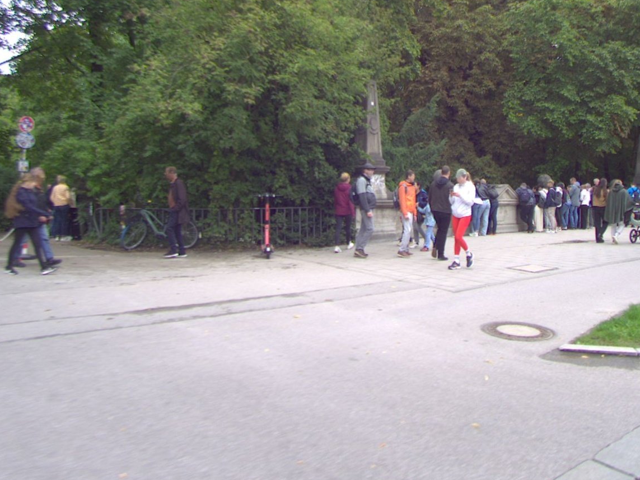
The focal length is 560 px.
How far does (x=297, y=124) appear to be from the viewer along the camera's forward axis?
1248cm

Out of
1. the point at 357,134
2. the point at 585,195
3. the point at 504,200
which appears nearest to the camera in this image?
the point at 357,134

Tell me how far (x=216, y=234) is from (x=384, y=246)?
383 cm

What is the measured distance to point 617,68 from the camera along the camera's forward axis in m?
22.4

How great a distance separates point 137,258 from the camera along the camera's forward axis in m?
10.7

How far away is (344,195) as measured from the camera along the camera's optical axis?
12.3 meters

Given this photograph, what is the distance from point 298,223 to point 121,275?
5.36 metres

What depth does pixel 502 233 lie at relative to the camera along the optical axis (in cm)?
1652

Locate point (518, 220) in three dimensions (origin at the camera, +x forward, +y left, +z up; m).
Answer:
(18.37, -6.67, 0.64)

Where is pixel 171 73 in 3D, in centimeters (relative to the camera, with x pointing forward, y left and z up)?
(1168, 312, 339)

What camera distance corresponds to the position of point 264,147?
1253cm

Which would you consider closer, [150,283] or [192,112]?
[150,283]

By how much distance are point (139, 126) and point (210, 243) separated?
9.58 ft

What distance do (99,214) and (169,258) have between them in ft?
23.0

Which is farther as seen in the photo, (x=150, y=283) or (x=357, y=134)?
(x=357, y=134)

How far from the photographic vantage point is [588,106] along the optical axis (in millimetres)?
23200

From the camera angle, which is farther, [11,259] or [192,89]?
[192,89]

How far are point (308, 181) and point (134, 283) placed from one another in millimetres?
5843

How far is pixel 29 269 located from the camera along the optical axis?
9001 mm

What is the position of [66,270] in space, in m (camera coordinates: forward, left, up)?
(8.95, 3.93, -0.45)

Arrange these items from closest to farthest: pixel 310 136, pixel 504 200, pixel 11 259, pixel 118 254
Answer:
pixel 11 259 → pixel 118 254 → pixel 310 136 → pixel 504 200

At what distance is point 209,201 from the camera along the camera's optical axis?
12.9 metres

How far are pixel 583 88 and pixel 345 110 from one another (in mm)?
14645
